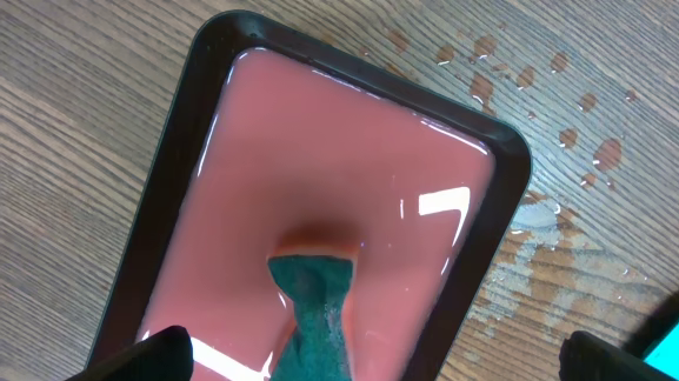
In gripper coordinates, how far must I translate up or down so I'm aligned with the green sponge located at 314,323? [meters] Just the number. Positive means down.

0.083

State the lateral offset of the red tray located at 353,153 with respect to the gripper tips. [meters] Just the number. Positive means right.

-0.014

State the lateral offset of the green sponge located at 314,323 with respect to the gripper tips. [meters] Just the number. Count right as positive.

-0.036

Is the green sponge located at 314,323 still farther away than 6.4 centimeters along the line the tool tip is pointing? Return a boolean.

true

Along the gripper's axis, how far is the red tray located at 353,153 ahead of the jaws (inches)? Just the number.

6.2

